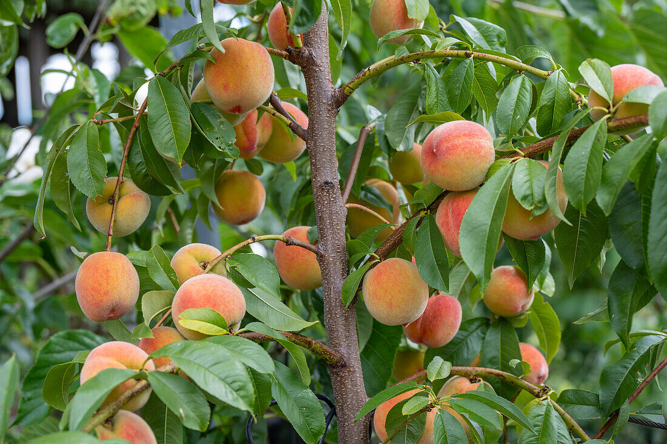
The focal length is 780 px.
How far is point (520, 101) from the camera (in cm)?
77.6
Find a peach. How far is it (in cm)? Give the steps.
Location: (537, 223)
Opposite edges: (507, 234), (564, 190)
Size in the image = √((564 - 507)² + (234 - 190)²) = 72 px
Actual size ≈ 6.6 cm
Depth = focal length × actual size / size in the image = 780 × 6.6 / 72 = 71.5 cm
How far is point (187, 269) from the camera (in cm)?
83.3
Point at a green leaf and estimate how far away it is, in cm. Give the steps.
Location: (486, 224)
Opposite edges: (480, 290), (501, 168)
Size in the image = √((501 - 480)² + (290 - 168)²) = 124 px
Actual size ≈ 10.5 cm
Depth = focal length × actual size / size in the image = 780 × 10.5 / 124 = 66.0 cm
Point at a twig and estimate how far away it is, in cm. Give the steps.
Location: (356, 159)
Opposite edges: (342, 201), (368, 124)
Size in the image = √((368 - 342)² + (201 - 124)²) = 81 px
Actual size ≈ 10.0 cm
Depth = focal length × actual size / size in the image = 780 × 10.0 / 81 = 96.3 cm
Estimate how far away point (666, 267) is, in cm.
63.1
